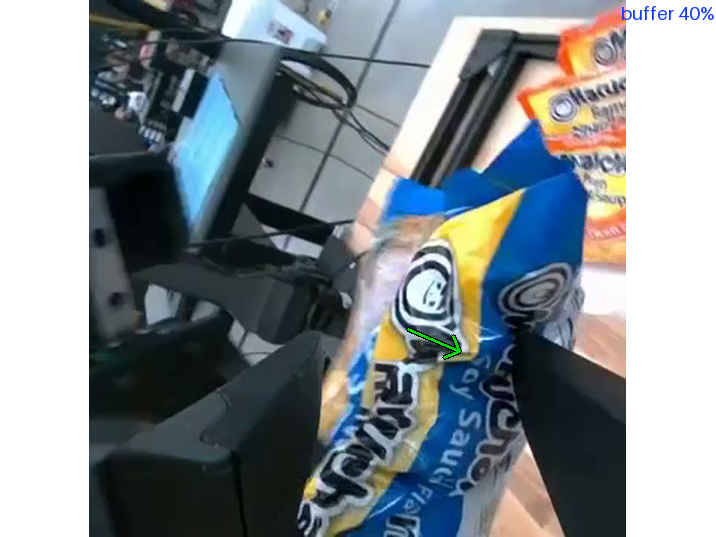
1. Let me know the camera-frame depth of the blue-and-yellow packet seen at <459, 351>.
96 mm
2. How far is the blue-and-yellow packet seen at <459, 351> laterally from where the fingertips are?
6 mm right
